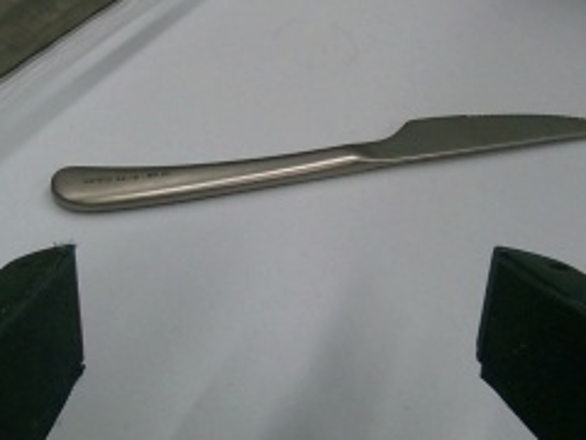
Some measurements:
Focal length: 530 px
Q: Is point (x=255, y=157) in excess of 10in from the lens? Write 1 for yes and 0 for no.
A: 0
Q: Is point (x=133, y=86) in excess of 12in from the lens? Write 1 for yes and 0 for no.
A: 0
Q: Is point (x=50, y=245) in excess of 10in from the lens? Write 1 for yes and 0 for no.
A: 0
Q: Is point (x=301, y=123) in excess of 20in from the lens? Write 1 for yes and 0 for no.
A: 0
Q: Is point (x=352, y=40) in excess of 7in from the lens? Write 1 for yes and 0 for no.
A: 1
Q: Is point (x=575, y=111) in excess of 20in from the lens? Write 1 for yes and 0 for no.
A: 0
